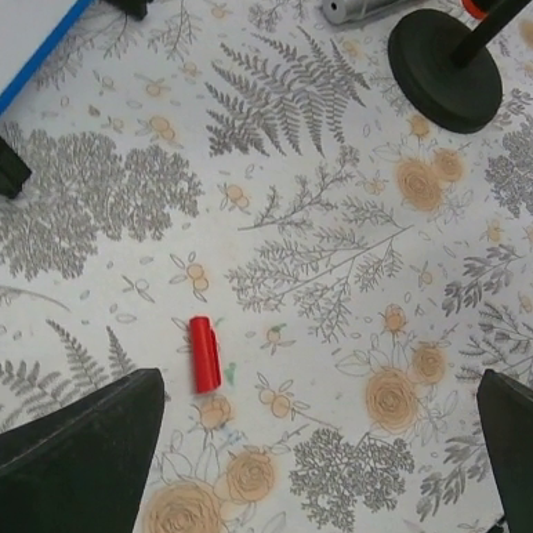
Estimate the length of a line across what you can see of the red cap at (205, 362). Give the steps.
Actual size ≈ 4.1 cm
Edge pixels: (200, 316), (209, 391)
Size in pixels = √((209 − 200)² + (391 − 316)²) = 76 px
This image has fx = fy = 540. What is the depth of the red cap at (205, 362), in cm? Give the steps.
Distance from the camera = focal length × actual size / size in pixels = 540 × 4.1 / 76 = 29.1 cm
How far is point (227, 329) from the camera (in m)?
0.311
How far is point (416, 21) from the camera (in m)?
0.452
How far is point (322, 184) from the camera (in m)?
0.373
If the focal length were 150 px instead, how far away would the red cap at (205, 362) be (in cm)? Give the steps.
Distance from the camera = focal length × actual size / size in pixels = 150 × 4.1 / 76 = 8.1 cm
